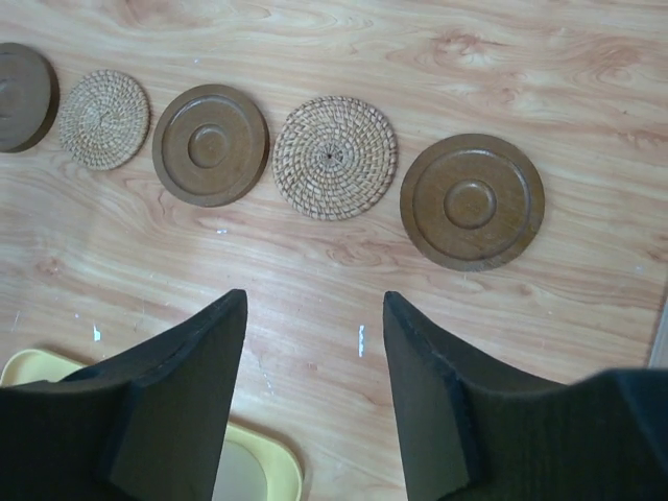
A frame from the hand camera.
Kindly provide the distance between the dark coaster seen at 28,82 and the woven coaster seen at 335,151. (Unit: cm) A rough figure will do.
32cm
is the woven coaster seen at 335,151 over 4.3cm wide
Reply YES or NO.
YES
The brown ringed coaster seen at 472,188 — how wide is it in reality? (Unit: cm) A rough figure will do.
11cm
